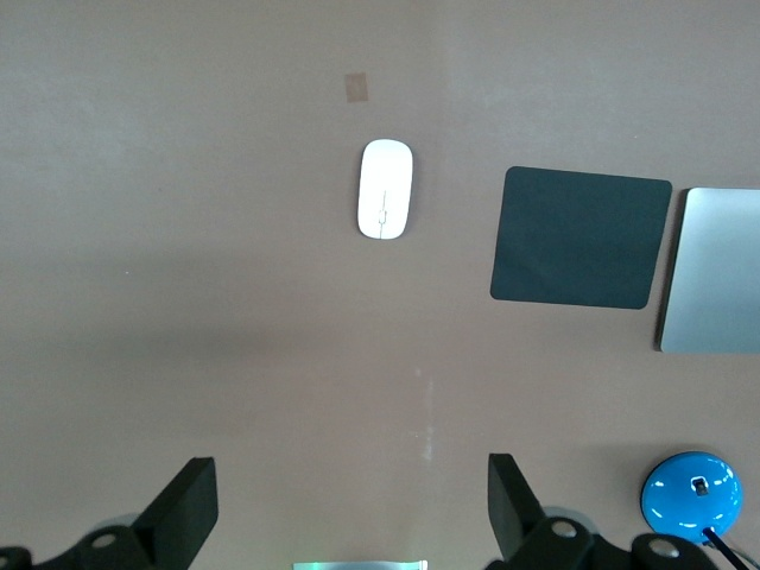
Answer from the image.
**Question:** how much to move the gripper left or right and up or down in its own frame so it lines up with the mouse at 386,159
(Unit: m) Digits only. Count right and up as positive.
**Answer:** [0.013, 0.178]

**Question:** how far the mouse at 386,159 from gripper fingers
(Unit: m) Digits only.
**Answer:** 0.414

